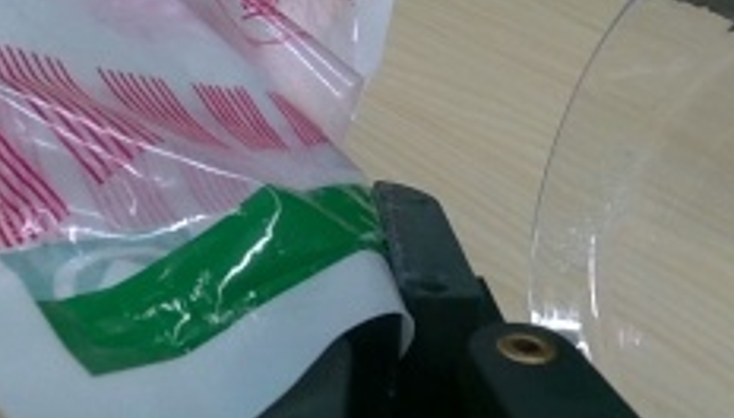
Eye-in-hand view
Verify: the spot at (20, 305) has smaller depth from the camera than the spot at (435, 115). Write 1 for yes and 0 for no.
1
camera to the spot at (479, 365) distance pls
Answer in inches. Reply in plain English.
The distance between the lens and the spot at (479, 365) is 2.8 inches.
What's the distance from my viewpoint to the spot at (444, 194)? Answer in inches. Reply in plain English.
The range from the camera to the spot at (444, 194) is 12.9 inches.
